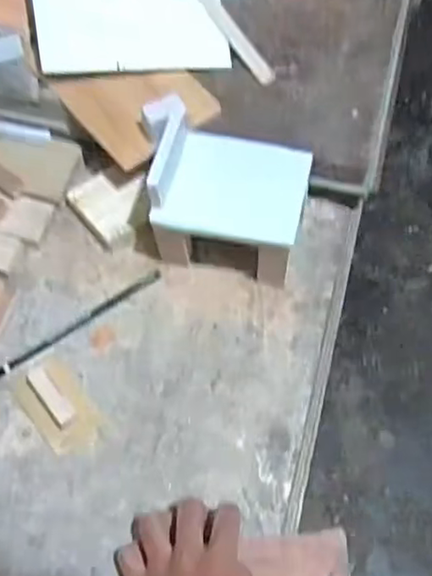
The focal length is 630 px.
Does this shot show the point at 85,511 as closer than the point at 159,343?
Yes

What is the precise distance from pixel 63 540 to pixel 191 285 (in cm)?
23.2

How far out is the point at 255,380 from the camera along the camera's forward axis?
51.8 cm

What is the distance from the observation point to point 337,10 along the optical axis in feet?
2.06

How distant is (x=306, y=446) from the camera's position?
51.0 cm

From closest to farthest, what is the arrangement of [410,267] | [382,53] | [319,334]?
[319,334], [382,53], [410,267]

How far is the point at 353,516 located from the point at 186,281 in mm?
870

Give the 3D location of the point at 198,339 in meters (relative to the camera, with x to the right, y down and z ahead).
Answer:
(-0.014, 0.044, 0.536)

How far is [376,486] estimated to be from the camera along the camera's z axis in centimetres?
124.7

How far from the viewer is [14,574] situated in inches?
17.95

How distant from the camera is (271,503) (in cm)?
47.4

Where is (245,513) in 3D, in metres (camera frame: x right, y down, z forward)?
(0.022, 0.175, 0.470)

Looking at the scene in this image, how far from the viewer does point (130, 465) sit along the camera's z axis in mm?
489

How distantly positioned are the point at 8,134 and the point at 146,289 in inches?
7.43

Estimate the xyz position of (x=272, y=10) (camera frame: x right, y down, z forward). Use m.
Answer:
(0.055, -0.261, 0.629)

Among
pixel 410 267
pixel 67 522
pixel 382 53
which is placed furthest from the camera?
pixel 410 267

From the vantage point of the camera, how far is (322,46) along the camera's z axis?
2.001ft

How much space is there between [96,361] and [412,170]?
4.094ft

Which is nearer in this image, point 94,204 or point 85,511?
point 85,511

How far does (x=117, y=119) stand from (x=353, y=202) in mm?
221

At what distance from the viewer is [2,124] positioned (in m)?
0.60

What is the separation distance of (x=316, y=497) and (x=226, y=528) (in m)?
0.88

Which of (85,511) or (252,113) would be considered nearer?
(85,511)
